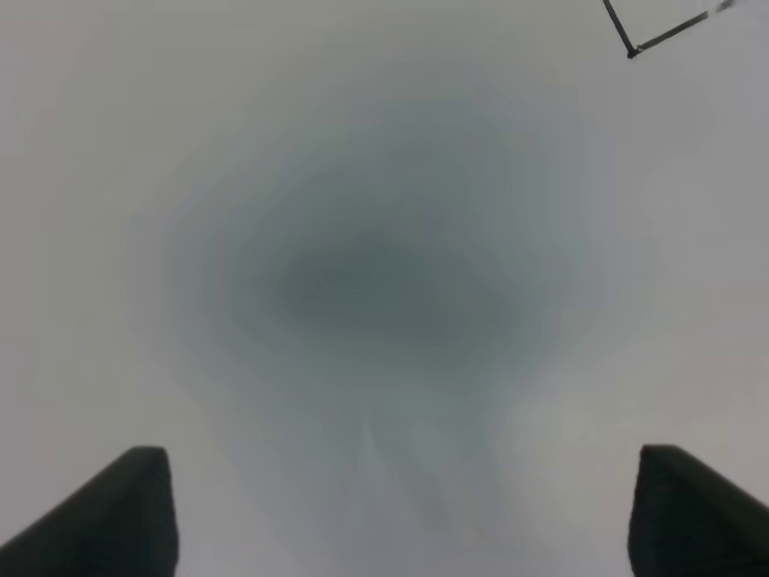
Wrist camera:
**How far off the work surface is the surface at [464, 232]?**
approximately 0.0 cm

